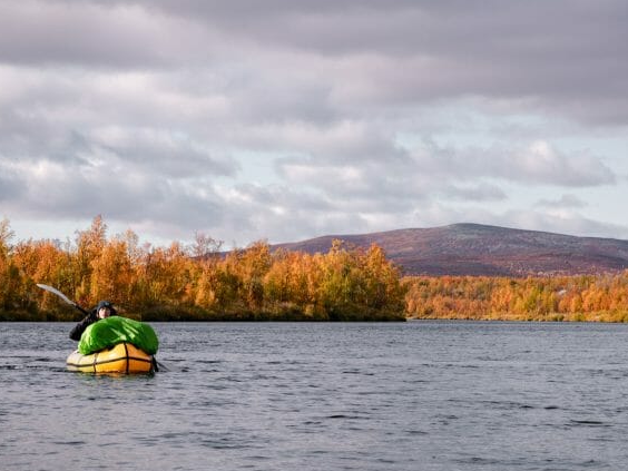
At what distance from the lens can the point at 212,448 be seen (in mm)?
23862

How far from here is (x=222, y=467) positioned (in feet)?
68.7

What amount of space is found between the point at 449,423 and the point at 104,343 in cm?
2311

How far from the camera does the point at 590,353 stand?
250 ft

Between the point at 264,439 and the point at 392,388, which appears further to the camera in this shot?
the point at 392,388

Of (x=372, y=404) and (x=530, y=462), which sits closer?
(x=530, y=462)

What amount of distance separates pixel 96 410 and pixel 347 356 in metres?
40.0

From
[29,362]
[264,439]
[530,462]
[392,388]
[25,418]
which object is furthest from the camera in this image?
[29,362]

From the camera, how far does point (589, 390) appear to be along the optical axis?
1618 inches

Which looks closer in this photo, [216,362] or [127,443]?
[127,443]

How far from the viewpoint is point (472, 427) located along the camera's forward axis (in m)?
28.2

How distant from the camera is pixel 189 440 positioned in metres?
25.3

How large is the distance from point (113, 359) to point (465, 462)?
1125 inches

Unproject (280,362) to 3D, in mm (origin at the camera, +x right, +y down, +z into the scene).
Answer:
(-2023, 7607, 62686)

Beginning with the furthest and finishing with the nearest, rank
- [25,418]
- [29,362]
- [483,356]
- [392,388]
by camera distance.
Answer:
[483,356] > [29,362] > [392,388] > [25,418]

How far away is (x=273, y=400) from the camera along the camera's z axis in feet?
119

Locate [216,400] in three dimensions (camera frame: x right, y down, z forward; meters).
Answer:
(-3.38, 5.74, 36.51)

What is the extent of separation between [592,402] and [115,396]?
1679 centimetres

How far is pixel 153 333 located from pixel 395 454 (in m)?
28.0

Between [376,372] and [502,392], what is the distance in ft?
46.9

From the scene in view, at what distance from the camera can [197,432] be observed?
1058 inches

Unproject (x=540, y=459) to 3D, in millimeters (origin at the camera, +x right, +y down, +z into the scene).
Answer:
(4821, 4765, 22056)

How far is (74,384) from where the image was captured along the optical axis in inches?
1717
